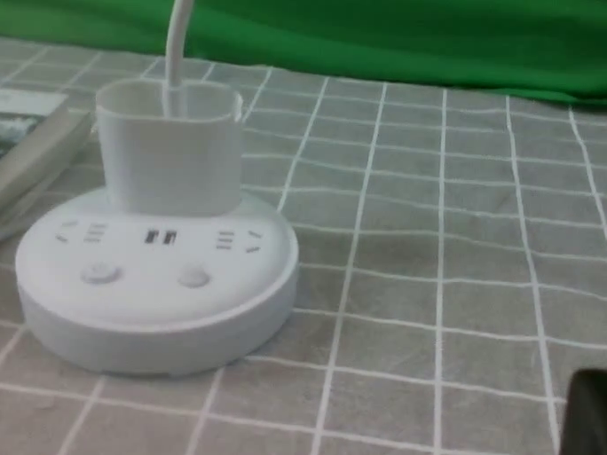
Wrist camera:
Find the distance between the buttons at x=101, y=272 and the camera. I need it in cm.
36.5 cm
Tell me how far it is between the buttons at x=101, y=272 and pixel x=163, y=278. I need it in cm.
2.8 cm
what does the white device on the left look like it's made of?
It looks like it's made of smooth white plastic.
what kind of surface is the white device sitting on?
It's on a grey surface with a grid of white lines.
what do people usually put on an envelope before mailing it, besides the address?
a postage stamp
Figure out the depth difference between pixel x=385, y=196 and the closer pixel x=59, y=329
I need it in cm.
14.3 cm
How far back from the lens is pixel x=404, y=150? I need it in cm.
54.8 cm
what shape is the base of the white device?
The base is a flat, rounded disc.
